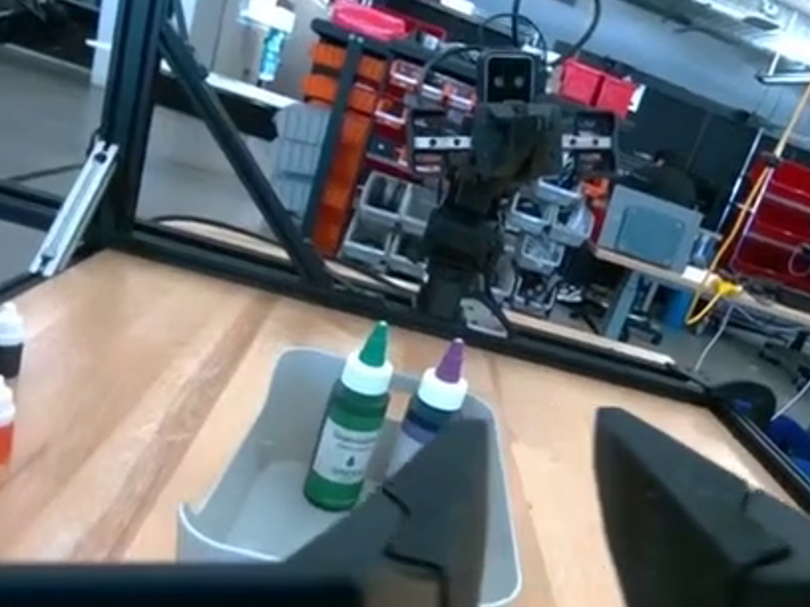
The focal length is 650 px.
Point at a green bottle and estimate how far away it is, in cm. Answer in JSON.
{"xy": [361, 395], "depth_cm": 36.5}
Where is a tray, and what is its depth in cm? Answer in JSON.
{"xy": [209, 544], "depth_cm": 23.0}
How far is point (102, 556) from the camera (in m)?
0.308
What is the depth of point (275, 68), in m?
4.390
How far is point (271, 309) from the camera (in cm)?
66.0
